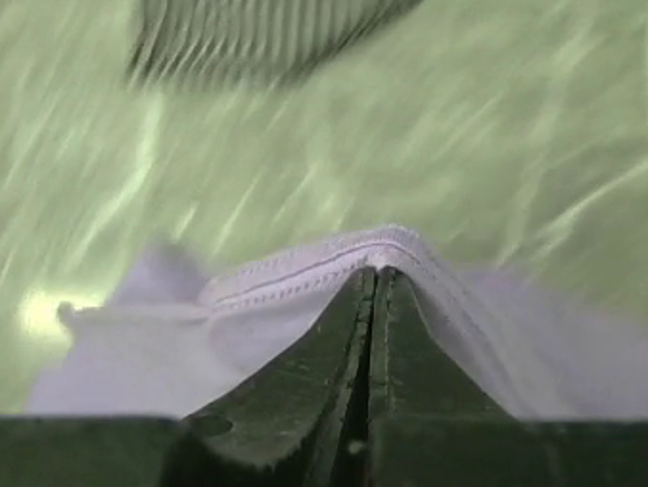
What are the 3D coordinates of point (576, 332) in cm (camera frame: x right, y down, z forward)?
(14.5, 5.2, 42.6)

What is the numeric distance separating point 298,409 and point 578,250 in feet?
1.263

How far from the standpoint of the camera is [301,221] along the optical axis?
464 mm

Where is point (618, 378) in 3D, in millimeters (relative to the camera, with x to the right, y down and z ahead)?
(166, 77, 415)

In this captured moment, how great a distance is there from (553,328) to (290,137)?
19.8cm

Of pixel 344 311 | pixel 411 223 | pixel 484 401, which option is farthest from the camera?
pixel 411 223

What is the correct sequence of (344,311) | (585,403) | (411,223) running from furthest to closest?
(411,223)
(585,403)
(344,311)

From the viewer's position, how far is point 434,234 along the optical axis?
1.479 ft

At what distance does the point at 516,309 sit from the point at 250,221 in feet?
0.553

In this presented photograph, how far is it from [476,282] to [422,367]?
1.161 feet

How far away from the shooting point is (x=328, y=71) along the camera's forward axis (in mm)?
482

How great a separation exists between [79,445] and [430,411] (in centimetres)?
5.1

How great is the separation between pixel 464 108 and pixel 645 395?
0.201m

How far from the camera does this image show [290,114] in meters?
0.480

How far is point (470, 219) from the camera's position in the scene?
449mm

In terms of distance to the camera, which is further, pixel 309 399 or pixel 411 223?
pixel 411 223

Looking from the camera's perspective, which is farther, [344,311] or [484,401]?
[344,311]

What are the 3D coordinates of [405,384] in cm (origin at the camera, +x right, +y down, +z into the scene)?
(1.0, 1.6, 8.9)

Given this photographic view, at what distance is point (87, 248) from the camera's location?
47.9cm

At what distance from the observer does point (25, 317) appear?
475 millimetres

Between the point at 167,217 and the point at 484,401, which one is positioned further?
the point at 167,217

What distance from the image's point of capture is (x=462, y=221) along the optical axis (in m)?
0.450

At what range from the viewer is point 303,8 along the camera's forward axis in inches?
18.52
